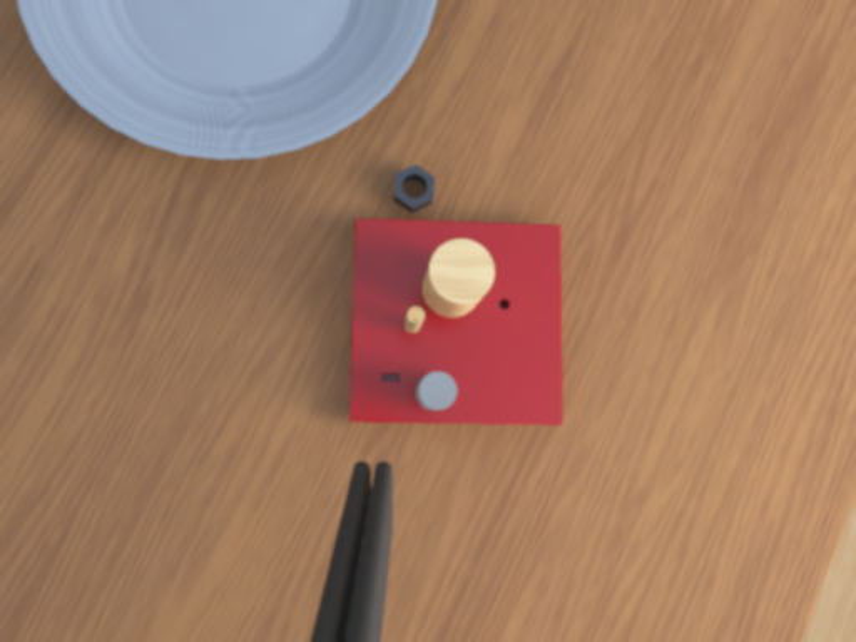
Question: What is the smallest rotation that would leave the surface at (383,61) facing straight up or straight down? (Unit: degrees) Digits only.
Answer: 24

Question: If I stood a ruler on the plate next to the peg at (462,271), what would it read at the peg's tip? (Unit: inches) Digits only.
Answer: 1.7

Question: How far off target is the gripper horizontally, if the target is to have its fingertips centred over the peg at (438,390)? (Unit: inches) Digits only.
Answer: 1.5

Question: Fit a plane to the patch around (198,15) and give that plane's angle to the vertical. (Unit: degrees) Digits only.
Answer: 90

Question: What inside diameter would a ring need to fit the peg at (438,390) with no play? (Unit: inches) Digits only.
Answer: 0.6

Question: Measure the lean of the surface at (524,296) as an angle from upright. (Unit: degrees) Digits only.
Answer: 90

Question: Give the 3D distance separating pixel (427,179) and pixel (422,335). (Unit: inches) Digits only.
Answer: 3.0

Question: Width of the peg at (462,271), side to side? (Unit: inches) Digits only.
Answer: 1.1

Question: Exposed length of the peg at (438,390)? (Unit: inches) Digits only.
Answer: 1.0

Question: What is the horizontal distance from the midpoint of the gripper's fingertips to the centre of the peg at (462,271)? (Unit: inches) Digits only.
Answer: 3.3

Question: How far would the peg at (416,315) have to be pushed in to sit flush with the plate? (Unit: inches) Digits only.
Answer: 1.4

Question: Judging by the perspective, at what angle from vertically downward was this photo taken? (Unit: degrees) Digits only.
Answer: 9

